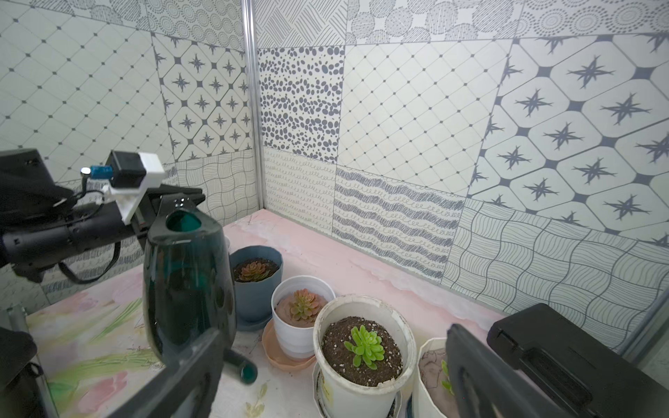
Now find how far the surface at (171, 366) is from the blue pot @ (257, 293). Use cm. Leave out the unit.
47.0

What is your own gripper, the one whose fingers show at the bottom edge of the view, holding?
Nothing that can be seen

The surface at (189, 228) is how far from the camera, in cm? Leave out the unit.
29.5

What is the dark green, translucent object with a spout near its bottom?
It looks like a watering can.

farther from camera: the surface at (349, 149) than the blue pot @ (257, 293)? Write 1 for yes and 0 for no.
1

How far does the camera sit from the surface at (175, 401), in cm? Leave out the unit.
6.8

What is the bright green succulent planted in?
Dark soil in a white pot

